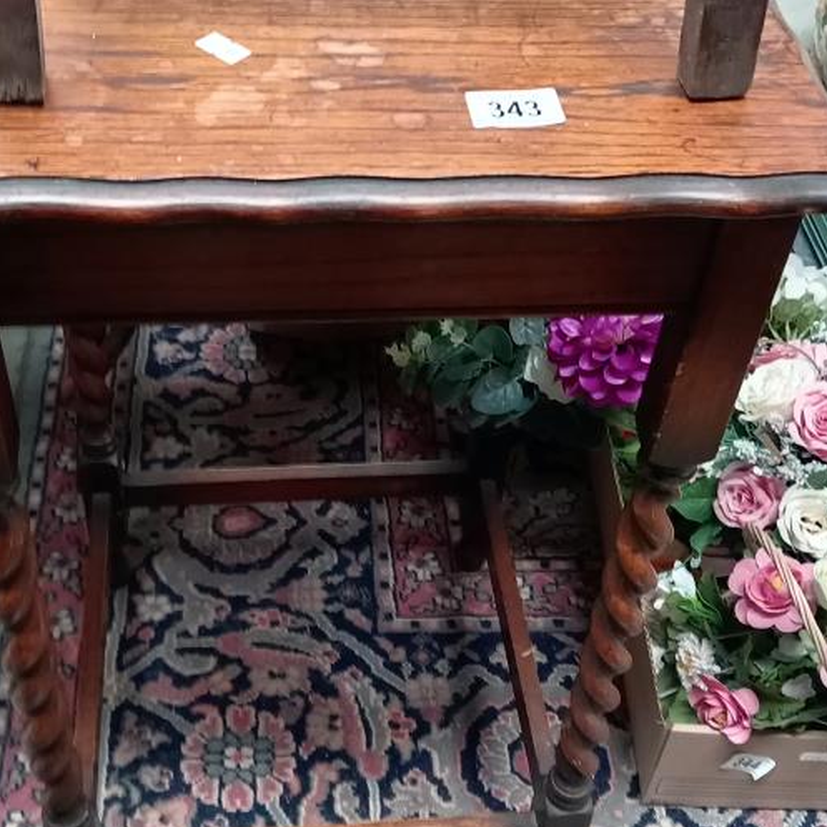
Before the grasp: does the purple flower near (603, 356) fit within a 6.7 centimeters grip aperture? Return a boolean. False
